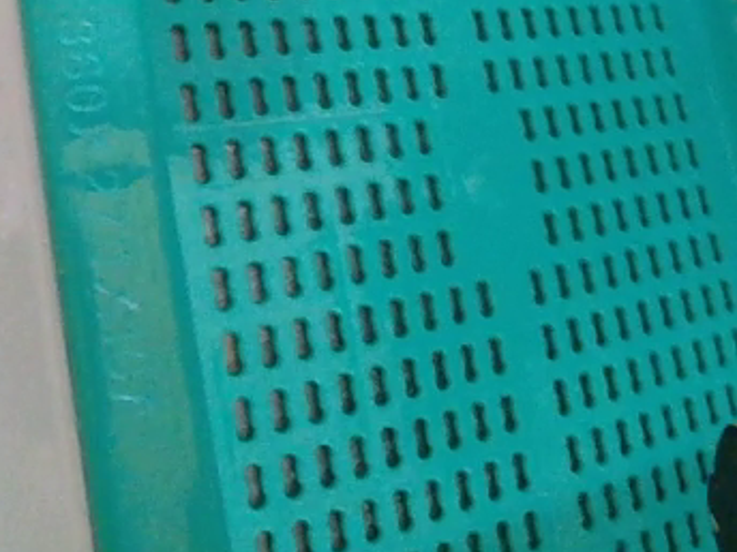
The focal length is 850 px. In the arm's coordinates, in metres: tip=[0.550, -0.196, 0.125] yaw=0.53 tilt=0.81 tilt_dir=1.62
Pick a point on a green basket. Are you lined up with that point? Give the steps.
Green basket: at (39, 69)
Where the gripper would land if lowered straight down: (103, 421)
Error right in the picture: about -0.031 m
Error up in the picture: about 0.042 m
Picture right, in the arm's axes = (cos(yaw), sin(yaw)) = (cos(0.53), sin(0.53)) = (0.863, 0.506)
Picture up, in the arm's axes = (-sin(yaw), cos(yaw)) = (-0.506, 0.863)
Move = error right * picture right + error up * picture up = -0.031 * (0.863, 0.506) + 0.042 * (-0.506, 0.863) = (-0.048, 0.021) m
Goal = tip + move = (0.550, -0.196) + (-0.048, 0.021) = (0.502, -0.175) m
Distance to move = sqrt((-0.048)^2 + 0.021^2) = 0.052 m
Lined up (within 0.02 m)? 0.052 >= 0.02, so no
